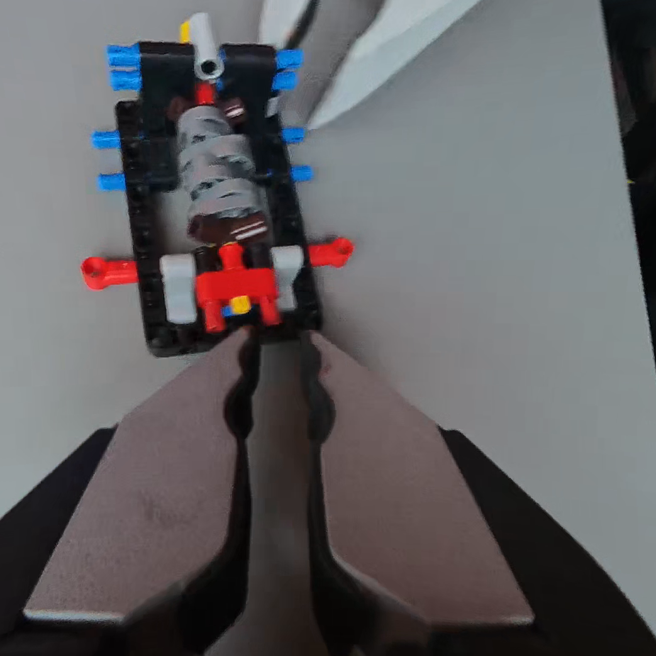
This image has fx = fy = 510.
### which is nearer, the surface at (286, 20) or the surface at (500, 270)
the surface at (286, 20)

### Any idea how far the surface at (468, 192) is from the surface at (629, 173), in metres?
around 0.379 m

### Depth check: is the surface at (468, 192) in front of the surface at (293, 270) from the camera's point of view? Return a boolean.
false

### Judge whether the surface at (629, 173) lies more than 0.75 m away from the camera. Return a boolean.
false

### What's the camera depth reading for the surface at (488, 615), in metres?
around 0.063 m

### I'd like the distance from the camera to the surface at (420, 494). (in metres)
around 0.081 m

